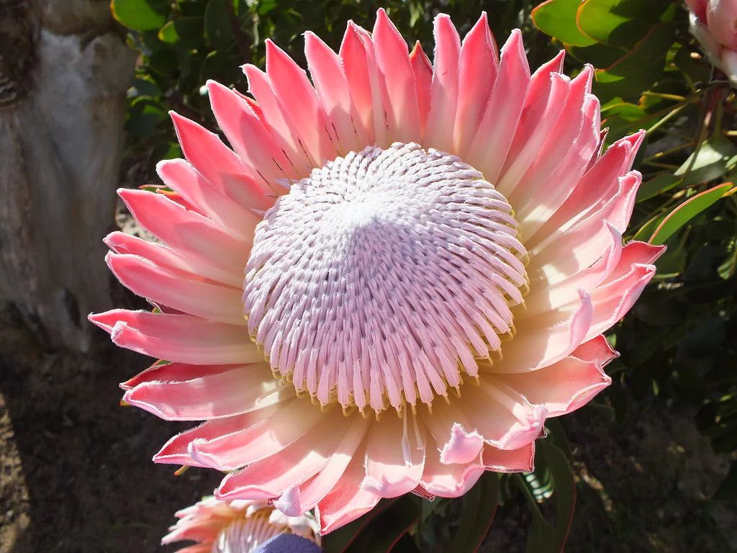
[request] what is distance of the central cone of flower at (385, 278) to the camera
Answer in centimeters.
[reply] 30.6 cm
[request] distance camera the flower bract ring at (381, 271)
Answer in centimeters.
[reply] 30.7 cm
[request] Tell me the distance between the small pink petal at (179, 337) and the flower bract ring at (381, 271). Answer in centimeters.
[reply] 7.7 cm
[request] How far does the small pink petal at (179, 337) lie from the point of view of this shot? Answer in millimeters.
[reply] 329 mm
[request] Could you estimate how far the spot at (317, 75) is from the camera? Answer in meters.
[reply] 0.330 m
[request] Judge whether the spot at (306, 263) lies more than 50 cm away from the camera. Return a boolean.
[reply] False
